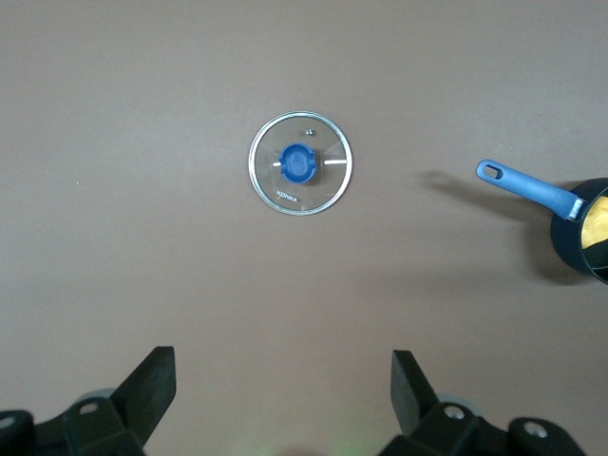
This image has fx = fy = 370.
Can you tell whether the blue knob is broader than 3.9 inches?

nope

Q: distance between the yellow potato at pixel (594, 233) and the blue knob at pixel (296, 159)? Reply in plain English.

18.7 inches

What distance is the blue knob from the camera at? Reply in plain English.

Roughly 22.2 inches from the viewpoint.

